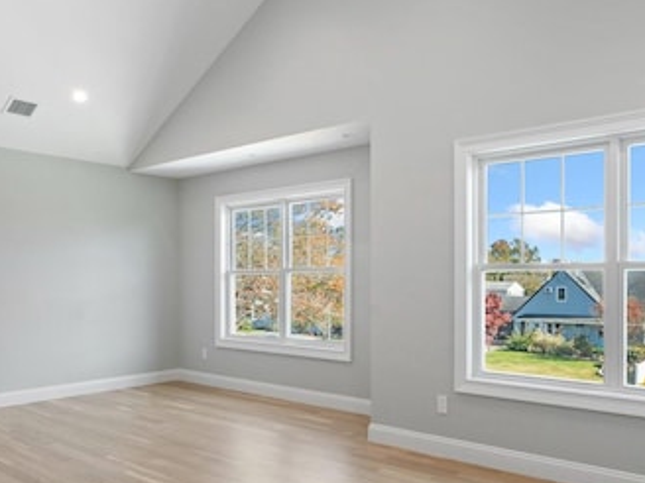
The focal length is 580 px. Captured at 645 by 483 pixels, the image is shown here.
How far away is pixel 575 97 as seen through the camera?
3327 mm

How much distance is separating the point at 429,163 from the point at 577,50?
121 centimetres

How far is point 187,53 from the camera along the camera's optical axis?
5747 millimetres

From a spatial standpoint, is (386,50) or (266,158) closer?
(386,50)

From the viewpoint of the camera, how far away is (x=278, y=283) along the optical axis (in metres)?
6.28

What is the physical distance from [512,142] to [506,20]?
2.58 ft

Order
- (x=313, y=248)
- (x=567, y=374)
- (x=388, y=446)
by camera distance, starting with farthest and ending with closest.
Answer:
(x=313, y=248), (x=388, y=446), (x=567, y=374)

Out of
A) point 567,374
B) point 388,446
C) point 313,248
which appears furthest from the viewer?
point 313,248

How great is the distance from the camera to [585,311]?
342 centimetres

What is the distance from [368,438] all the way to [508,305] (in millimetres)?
1503

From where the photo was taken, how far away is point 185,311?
7.35 meters

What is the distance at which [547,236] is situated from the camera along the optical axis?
3601 mm

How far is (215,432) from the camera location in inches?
185

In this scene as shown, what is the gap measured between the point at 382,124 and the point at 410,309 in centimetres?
140

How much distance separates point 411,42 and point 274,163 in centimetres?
245

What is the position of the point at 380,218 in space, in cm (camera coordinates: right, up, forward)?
(46, 17, 433)

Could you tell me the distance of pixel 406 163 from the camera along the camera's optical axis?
4186 millimetres

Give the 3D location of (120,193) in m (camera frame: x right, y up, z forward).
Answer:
(-2.25, 0.53, 7.01)

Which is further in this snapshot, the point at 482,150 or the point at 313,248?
the point at 313,248

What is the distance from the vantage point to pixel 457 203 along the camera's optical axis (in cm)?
387

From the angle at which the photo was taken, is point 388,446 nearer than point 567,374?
No

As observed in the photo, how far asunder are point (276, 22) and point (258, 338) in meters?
3.22

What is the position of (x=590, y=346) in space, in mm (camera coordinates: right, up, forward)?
(1681, -658, 3372)
